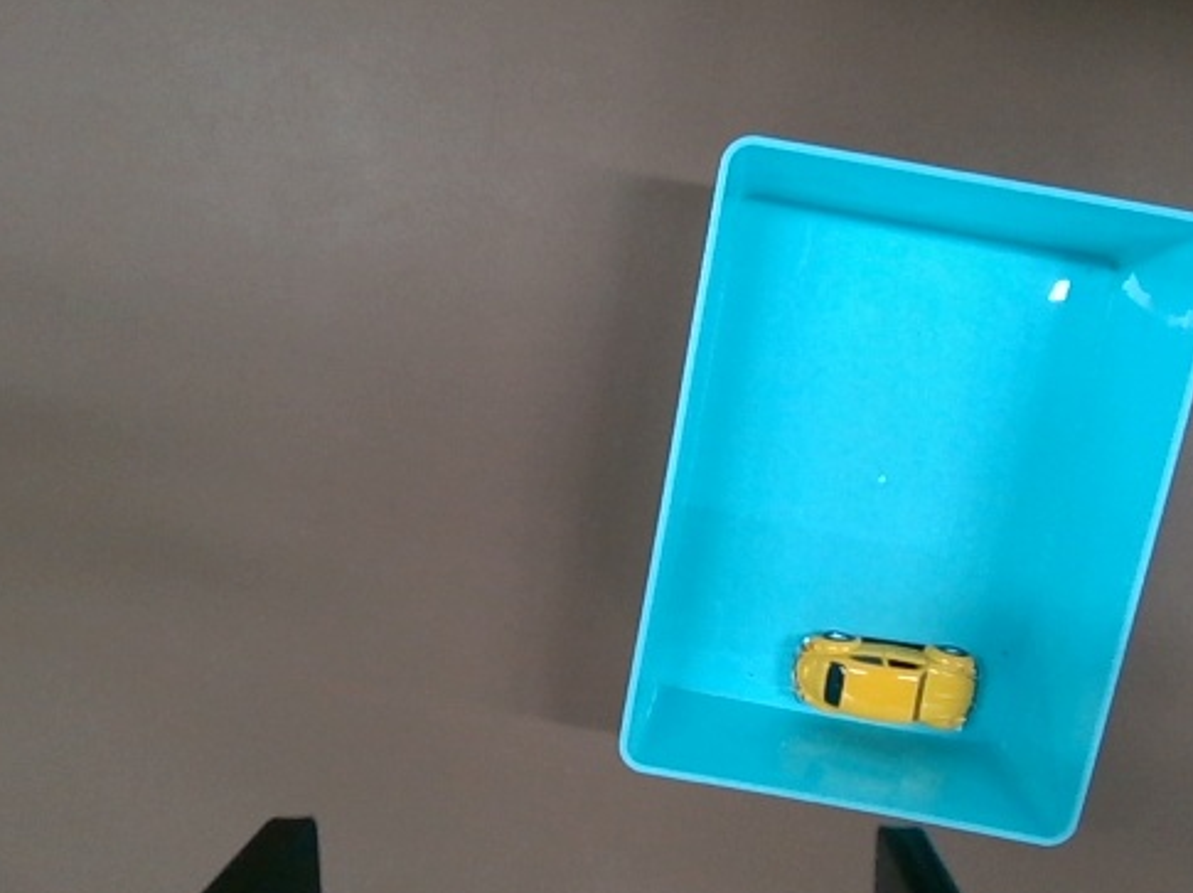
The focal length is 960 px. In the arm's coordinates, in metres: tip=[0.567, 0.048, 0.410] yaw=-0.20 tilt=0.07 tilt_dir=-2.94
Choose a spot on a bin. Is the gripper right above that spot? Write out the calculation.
Bin: at (672, 498)
Spot straight below the gripper: (681, 521)
Gap right in the image: about -0.003 m
Gap up in the image: about 0.019 m
Image right, in the arm's axes = (cos(yaw), sin(yaw)) = (cos(-0.20), sin(-0.20)) = (0.980, -0.199)
Image up, in the arm's axes = (-sin(yaw), cos(yaw)) = (0.199, 0.980)
Move = gap right * image right + gap up * image up = -0.003 * (0.980, -0.199) + 0.019 * (0.199, 0.980) = (0.001, 0.019) m
Target = tip + move = (0.567, 0.048) + (0.001, 0.019) = (0.568, 0.067) m
Length of the move = sqrt(0.001^2 + 0.019^2) = 0.019 m
Lined up (within 0.02 m)? 0.019 < 0.02, so yes
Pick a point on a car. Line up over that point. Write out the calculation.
Car: at (889, 682)
Spot straight below the gripper: (681, 521)
Gap right in the image: about 0.116 m
Gap up in the image: about -0.098 m
Image right, in the arm's axes = (cos(yaw), sin(yaw)) = (cos(-0.20), sin(-0.20)) = (0.980, -0.199)
Image up, in the arm's axes = (-sin(yaw), cos(yaw)) = (0.199, 0.980)
Move = gap right * image right + gap up * image up = 0.116 * (0.980, -0.199) + (-0.098) * (0.199, 0.980) = (0.094, -0.119) m
Target = tip + move = (0.567, 0.048) + (0.094, -0.119) = (0.661, -0.071) m
Length of the move = sqrt(0.094^2 + (-0.119)^2) = 0.152 m
Already lined up (within 0.02 m)? 0.152 >= 0.02, so no
